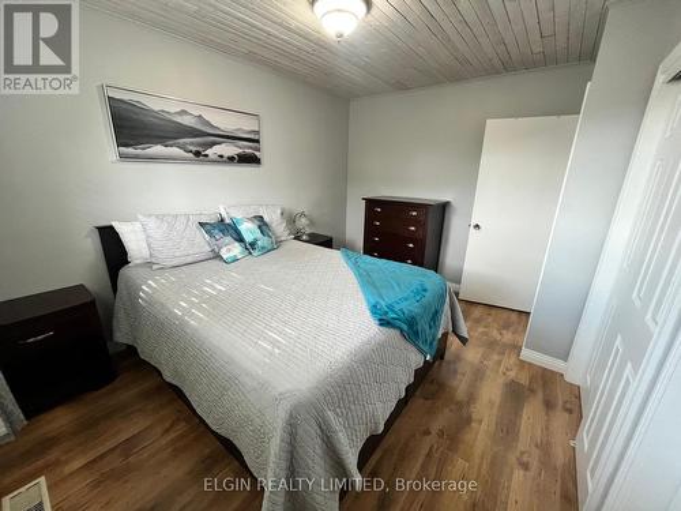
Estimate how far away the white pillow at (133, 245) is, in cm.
194.8
